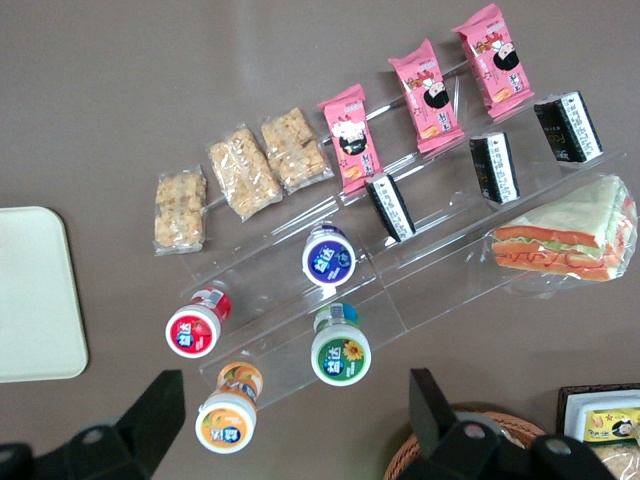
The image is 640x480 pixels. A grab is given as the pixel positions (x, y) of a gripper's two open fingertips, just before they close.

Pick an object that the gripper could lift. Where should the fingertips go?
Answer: [[172, 303], [226, 342]]

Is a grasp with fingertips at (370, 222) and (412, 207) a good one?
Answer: Yes

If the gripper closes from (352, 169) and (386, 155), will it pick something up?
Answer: No

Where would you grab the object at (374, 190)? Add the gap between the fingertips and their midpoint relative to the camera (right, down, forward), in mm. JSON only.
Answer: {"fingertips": [[367, 215], [407, 195]], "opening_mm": 51, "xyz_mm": [72, -40, 441]}

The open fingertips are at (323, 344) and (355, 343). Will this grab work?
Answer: No

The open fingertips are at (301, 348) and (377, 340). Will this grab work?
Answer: Yes

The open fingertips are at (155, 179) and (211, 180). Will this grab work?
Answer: No

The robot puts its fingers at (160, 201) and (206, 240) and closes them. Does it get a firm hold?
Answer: No

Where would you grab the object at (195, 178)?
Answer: [[152, 212], [213, 210]]

